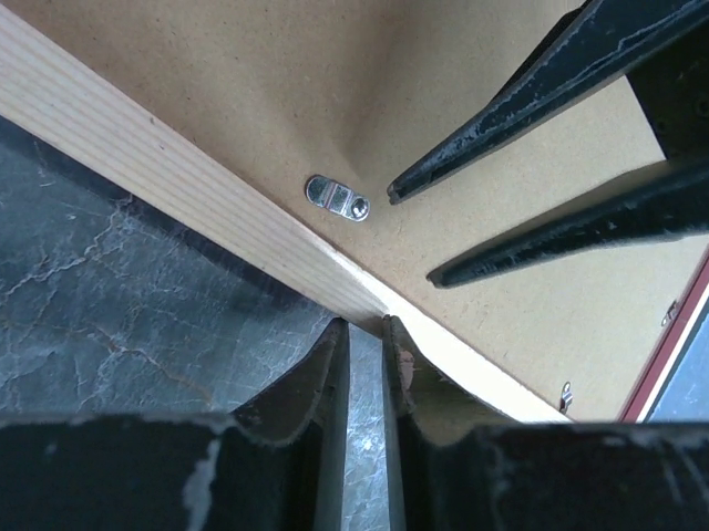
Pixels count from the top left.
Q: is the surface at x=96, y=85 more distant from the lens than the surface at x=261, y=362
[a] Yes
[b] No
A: b
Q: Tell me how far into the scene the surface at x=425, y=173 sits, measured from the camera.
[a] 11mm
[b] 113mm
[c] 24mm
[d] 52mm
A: b
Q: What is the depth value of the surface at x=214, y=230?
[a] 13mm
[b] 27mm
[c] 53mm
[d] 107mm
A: d
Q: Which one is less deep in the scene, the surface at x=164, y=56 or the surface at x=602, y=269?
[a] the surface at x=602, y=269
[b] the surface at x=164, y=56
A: b
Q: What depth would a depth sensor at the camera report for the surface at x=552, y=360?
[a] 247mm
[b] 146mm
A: a
